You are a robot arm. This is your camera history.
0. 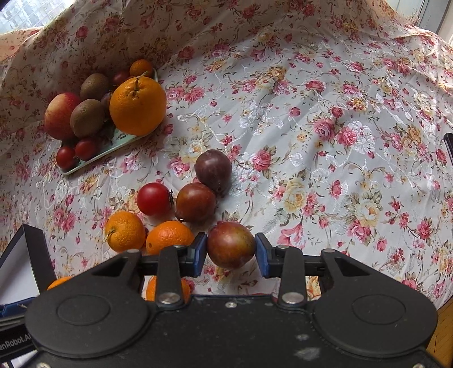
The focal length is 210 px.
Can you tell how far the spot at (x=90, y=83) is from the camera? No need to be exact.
Roughly 23 cm.
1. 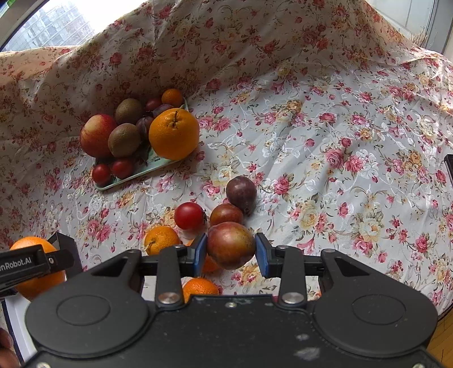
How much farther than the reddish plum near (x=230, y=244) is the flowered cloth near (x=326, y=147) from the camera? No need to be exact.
By about 14 cm.
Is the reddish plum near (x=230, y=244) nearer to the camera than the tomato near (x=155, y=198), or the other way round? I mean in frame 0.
Closer: the reddish plum
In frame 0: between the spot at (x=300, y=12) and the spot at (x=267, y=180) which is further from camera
My answer is the spot at (x=300, y=12).
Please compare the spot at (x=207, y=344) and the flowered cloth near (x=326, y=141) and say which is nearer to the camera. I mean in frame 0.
It's the spot at (x=207, y=344).
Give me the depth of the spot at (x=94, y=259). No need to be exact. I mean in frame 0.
Around 19 cm.
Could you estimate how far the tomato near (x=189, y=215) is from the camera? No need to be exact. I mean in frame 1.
That's 22 cm.
